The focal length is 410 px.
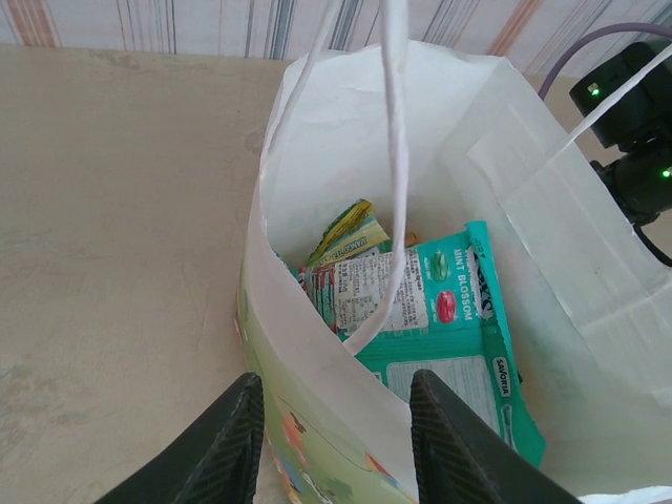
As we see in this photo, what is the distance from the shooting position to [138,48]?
48.3 centimetres

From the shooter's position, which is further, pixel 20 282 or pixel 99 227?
pixel 99 227

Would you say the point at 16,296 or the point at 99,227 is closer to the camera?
the point at 16,296

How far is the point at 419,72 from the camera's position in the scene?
21.3 centimetres

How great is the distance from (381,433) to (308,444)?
53 mm

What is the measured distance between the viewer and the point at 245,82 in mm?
511

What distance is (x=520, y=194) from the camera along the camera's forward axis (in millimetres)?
219

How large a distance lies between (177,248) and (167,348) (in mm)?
95

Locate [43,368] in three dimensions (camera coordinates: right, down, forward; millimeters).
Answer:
(-222, 91, 312)

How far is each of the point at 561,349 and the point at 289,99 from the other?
0.608ft

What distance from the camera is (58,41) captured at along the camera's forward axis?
0.452 metres

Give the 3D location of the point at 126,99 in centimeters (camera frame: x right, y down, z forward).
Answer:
(-22.8, -16.6, 45.0)

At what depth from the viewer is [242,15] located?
482mm

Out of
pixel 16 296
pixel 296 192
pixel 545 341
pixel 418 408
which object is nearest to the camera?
pixel 418 408

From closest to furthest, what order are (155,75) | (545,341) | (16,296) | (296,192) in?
(545,341) < (296,192) < (16,296) < (155,75)

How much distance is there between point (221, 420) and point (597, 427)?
207 mm

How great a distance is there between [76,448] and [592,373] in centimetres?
33.9

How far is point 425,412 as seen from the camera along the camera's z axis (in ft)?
0.273

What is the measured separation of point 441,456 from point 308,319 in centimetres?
7.4

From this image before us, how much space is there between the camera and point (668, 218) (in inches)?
24.44

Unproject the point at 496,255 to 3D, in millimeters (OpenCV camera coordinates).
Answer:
(98, 4, 243)

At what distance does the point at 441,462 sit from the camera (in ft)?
0.242

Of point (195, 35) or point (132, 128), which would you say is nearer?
point (132, 128)
